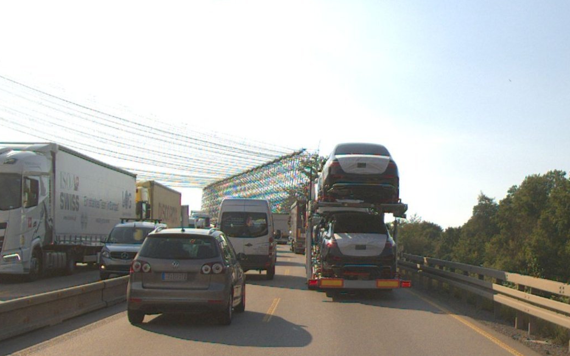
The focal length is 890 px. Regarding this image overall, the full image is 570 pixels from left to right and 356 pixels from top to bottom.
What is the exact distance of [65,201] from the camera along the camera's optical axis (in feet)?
95.9

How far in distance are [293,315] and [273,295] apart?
553cm

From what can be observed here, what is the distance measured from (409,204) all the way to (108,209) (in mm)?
16875

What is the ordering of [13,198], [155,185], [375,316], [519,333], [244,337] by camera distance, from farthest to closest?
[155,185], [13,198], [375,316], [519,333], [244,337]

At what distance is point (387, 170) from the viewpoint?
2101 cm

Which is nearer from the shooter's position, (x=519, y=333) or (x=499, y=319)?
(x=519, y=333)

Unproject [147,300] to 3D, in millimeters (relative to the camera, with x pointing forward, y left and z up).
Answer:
(14433, 2202, -1882)

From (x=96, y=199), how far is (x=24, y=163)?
791 centimetres

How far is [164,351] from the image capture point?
11.7m

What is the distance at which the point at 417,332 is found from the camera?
14.2m

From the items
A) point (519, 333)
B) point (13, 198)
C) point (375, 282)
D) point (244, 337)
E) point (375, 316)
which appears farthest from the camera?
point (13, 198)

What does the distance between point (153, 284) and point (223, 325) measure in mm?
1351

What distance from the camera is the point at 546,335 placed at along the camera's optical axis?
14210 millimetres

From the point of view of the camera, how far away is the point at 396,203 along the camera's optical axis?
21624 mm

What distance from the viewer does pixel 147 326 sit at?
47.9 ft

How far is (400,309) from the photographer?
1893 cm

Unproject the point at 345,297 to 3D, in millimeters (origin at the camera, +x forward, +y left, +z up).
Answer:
(21549, -1482, -2783)

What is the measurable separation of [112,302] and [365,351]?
8.07m

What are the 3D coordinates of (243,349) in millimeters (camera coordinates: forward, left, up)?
(12015, 562, -2214)

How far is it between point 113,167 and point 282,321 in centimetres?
2231

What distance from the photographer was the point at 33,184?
25784mm

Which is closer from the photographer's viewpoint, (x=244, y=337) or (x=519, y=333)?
(x=244, y=337)
